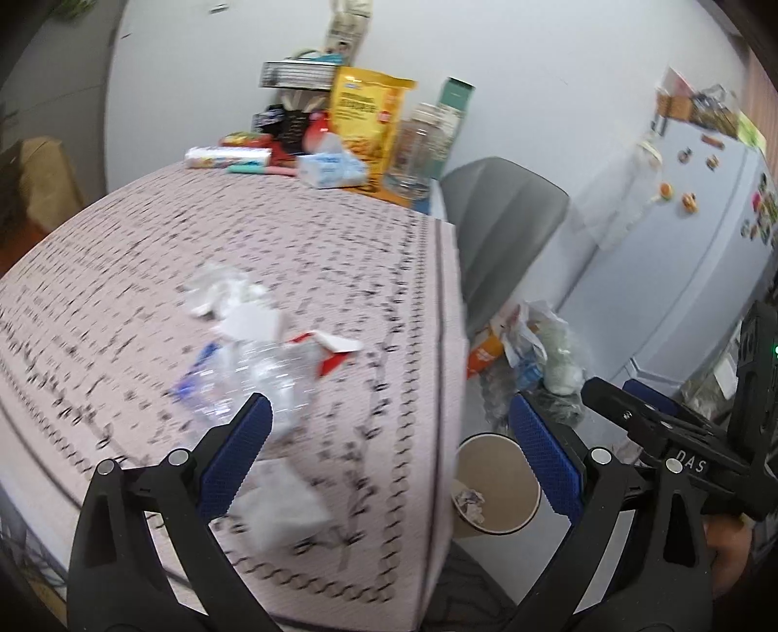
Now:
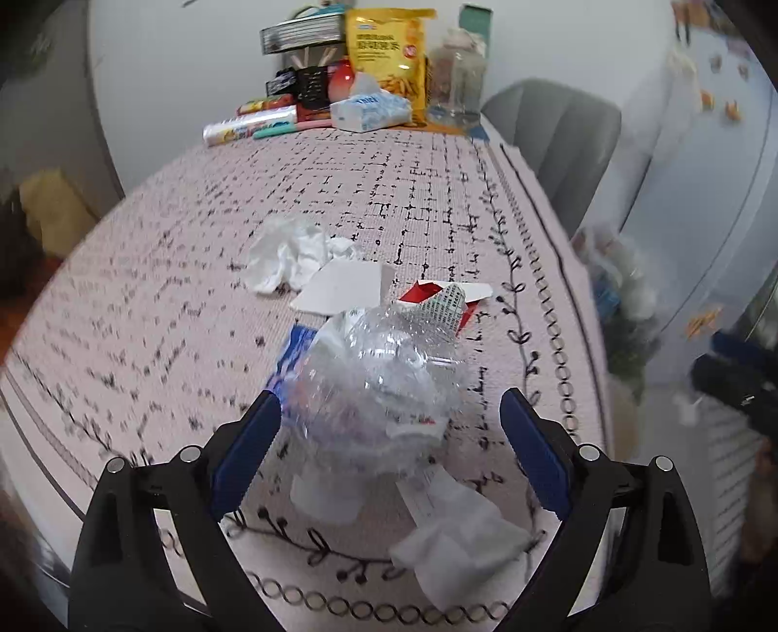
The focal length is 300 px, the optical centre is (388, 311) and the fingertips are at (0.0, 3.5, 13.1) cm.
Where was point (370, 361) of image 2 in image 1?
[250, 376]
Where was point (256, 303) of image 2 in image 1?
[190, 321]
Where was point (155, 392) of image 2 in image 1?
[105, 368]
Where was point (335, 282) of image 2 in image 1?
[245, 319]
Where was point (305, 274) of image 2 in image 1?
[228, 309]
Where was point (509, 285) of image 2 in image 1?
[383, 345]
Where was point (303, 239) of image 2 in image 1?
[231, 282]
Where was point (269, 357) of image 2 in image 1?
[189, 361]
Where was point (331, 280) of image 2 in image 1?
[243, 317]
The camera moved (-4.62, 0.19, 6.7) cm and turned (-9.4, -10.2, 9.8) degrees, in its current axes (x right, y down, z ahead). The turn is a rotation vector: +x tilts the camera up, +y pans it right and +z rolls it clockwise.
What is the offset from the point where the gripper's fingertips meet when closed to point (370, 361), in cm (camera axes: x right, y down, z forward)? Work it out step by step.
In image 1: (250, 376)
Lens distortion: too large to triangulate
Estimated depth ≈ 12.0 cm
Right of the camera = (x - centre x) · depth / focal length = (370 - 388) · 12.0 / 300 = -0.7 cm
Down from the camera = (y - centre y) · depth / focal length = (361 - 311) · 12.0 / 300 = 2.0 cm
From the fingertips = (right, down, depth) - fingertips = (-0.7, 2.0, 12.0) - (0.0, 3.5, 13.1) = (-0.7, -1.5, -1.1) cm
Is that point where the fingertips would close? maybe
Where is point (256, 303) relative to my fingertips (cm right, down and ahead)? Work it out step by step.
In image 1: (190, 321)
Lens distortion: too large to triangulate
Estimated depth ≈ 20.1 cm
Right of the camera ≈ -9.5 cm
Down from the camera ≈ -0.6 cm
From the fingertips = (right, down, depth) - fingertips = (-9.5, -0.6, 20.1) - (0.0, 3.5, 13.1) = (-9.5, -4.1, 7.0) cm
Is that point where the fingertips would close? no
